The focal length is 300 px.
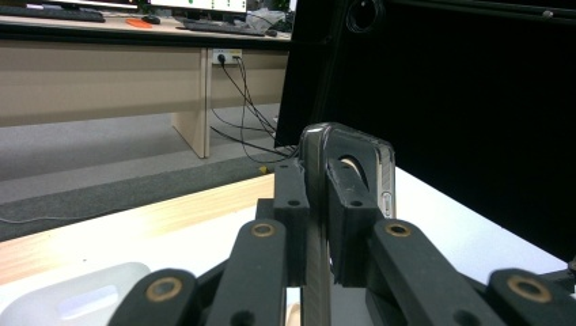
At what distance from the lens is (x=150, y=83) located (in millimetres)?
1464

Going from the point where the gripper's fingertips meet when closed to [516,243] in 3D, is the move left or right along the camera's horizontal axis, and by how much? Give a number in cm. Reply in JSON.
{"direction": "right", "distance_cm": 37.0}

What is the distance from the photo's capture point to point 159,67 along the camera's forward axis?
1.448 meters

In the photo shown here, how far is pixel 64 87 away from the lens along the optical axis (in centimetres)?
128.0

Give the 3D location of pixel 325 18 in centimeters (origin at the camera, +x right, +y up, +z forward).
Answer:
(17.1, 66.6, 134.6)

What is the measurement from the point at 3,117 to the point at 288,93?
1245 millimetres

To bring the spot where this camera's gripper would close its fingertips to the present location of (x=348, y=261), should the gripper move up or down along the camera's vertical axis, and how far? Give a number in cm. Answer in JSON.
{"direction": "down", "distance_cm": 1.9}

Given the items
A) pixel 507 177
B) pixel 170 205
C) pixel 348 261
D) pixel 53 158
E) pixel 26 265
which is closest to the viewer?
pixel 348 261

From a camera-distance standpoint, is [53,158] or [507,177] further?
[53,158]

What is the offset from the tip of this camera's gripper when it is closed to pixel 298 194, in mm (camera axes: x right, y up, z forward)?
(-7, -2, -28)

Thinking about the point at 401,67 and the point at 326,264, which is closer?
the point at 326,264

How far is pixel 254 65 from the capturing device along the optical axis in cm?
169.1

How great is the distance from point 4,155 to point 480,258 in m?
2.171

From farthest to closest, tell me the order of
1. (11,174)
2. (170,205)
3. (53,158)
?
1. (53,158)
2. (11,174)
3. (170,205)

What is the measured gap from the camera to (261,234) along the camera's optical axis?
7.0 centimetres

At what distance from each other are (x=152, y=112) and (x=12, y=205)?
0.727 m

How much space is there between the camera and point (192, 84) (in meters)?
1.583

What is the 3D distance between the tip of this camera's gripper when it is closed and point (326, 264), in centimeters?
3.1

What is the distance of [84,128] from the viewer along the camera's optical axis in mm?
1973

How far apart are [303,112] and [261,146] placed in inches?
23.47

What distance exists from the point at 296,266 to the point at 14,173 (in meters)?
1.970

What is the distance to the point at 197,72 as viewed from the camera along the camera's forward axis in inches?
61.47

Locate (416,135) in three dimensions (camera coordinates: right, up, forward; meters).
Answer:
(0.530, 0.117, 1.213)

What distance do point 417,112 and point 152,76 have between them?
1.243 metres

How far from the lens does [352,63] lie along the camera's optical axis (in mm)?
1389

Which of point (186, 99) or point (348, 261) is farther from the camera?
point (186, 99)

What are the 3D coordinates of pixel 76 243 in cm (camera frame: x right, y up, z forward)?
(-28.1, -10.7, 38.9)
